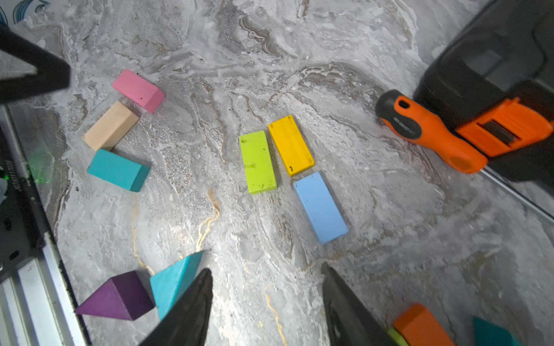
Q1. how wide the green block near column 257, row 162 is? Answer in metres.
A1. 0.03 metres

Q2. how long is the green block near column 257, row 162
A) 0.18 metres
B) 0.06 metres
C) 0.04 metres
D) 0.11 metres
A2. B

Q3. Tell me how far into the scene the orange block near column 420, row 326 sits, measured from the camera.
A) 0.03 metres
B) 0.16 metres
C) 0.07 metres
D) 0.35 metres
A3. B

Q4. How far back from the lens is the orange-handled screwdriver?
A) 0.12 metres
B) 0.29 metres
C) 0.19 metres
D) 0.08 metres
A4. C

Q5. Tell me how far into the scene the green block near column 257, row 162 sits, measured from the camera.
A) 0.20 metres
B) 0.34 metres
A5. A

